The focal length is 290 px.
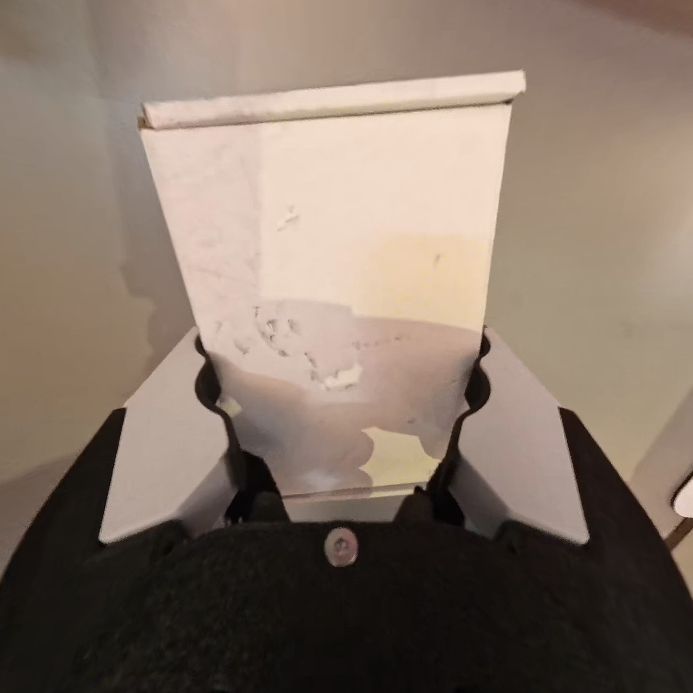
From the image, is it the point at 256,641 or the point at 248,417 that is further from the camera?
the point at 248,417

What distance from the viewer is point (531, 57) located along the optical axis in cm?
12.3

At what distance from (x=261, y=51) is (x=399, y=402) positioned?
149 mm

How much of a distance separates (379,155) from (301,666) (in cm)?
10.6

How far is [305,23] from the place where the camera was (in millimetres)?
112

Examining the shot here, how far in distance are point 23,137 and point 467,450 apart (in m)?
0.200

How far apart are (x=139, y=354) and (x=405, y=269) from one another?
0.150 metres

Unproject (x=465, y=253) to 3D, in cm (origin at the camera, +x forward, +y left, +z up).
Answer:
(9.5, -3.9, 3.0)

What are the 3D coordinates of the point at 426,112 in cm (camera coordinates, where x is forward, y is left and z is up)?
(7.8, -2.2, 6.3)

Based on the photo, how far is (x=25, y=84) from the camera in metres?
0.112

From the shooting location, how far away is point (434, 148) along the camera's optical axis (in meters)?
0.082

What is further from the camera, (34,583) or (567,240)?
(567,240)

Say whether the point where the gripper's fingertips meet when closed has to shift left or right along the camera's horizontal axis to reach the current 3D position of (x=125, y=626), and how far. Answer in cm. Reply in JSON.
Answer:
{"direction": "left", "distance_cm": 3.1}

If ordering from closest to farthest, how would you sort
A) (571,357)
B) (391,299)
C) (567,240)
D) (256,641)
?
(256,641), (391,299), (567,240), (571,357)

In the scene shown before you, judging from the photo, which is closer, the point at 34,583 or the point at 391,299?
the point at 34,583

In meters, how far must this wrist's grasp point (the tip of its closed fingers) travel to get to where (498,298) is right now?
0.090

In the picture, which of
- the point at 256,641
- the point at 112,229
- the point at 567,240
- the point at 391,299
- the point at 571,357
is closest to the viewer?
the point at 256,641

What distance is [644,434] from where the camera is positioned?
0.733 ft

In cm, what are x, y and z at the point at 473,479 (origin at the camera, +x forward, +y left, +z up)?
(6.5, -2.8, -3.0)

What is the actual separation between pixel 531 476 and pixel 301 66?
0.163 m

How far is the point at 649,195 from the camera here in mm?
151

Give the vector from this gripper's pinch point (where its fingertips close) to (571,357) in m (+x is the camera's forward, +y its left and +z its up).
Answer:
(0.036, -0.147, -0.022)

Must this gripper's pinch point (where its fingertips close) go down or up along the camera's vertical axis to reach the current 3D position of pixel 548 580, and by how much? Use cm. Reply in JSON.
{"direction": "down", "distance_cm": 5.4}

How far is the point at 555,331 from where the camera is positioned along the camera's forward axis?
179mm

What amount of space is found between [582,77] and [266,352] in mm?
181

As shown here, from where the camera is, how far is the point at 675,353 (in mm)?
195

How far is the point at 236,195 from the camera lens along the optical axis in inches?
3.33
